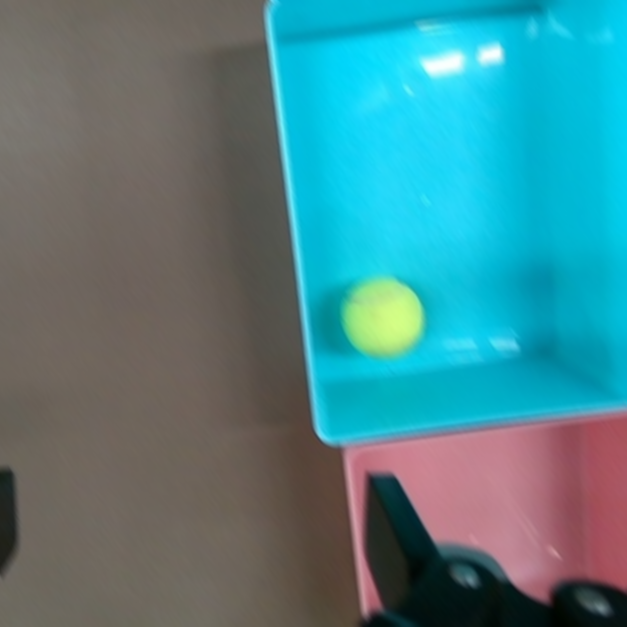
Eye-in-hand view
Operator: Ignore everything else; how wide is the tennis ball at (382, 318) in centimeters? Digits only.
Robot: 6.6
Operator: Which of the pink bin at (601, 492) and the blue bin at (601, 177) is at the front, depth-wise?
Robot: blue bin
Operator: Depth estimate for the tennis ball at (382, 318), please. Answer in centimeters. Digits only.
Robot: 47.6
